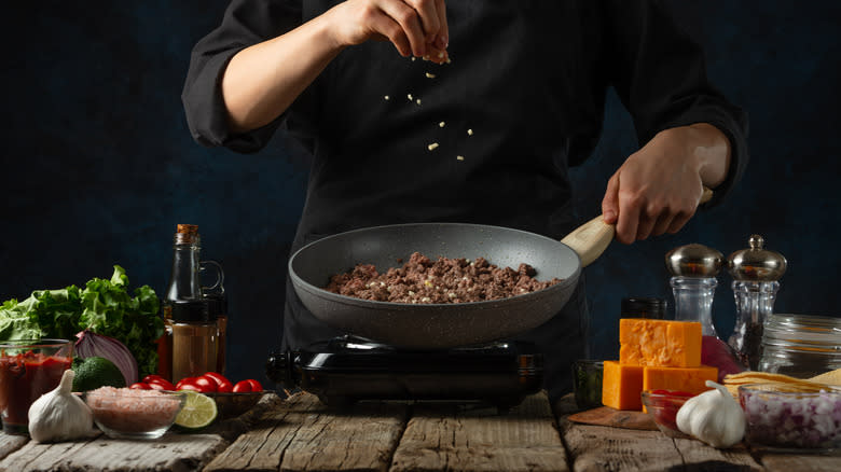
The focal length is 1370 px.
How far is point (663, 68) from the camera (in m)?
1.60
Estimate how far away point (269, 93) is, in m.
1.44
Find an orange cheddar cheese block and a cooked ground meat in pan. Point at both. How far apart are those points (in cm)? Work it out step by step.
Orange cheddar cheese block: pixel (659, 343), depth: about 123.7 cm
Cooked ground meat in pan: pixel (437, 280), depth: about 130.1 cm
Difference across the image: about 20.7 cm
Depth difference = 130.1 - 123.7 = 6.4 cm
Straight-line distance = sqrt(difference across the image^2 + depth difference^2) = sqrt(20.7^2 + 6.4^2) = 21.7 cm
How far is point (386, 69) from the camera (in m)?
1.61
